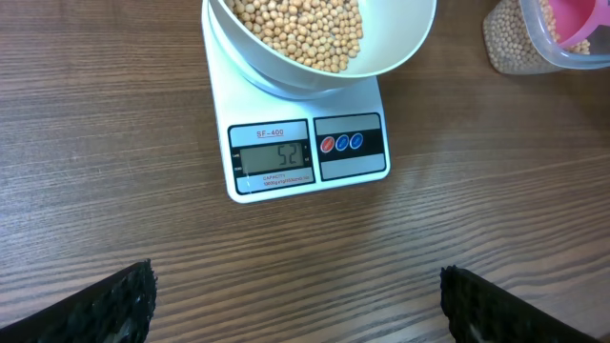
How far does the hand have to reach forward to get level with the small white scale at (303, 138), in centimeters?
about 17.7 centimeters
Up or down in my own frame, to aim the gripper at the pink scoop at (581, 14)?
up
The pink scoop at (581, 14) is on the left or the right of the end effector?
right
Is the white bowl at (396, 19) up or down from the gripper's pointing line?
up
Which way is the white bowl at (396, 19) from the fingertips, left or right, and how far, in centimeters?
right: 7.3 centimeters
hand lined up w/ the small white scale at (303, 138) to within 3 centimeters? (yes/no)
yes
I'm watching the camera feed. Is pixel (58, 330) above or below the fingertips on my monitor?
below
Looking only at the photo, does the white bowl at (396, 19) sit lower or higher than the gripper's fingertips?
higher
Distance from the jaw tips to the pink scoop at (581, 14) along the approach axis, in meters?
about 0.275 meters
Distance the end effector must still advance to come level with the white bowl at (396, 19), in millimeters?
about 203 millimeters
